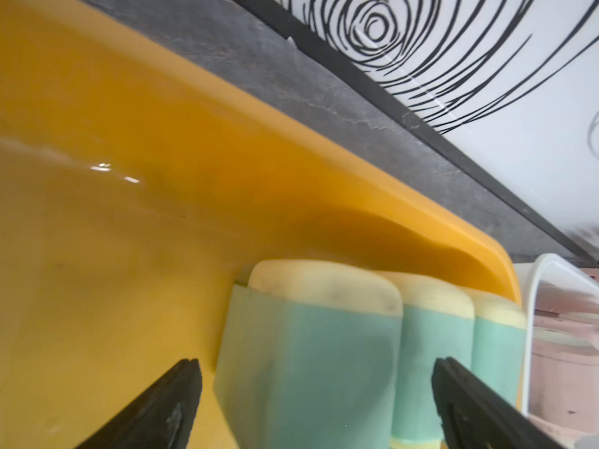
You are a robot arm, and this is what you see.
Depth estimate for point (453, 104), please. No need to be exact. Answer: Around 0.25 m
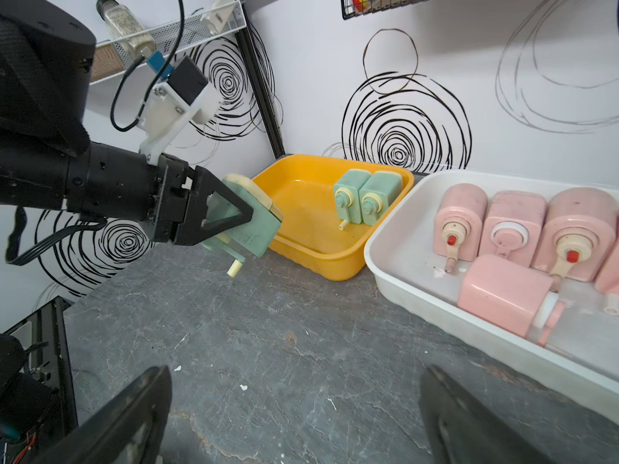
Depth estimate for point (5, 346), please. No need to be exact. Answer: Around 0.32 m
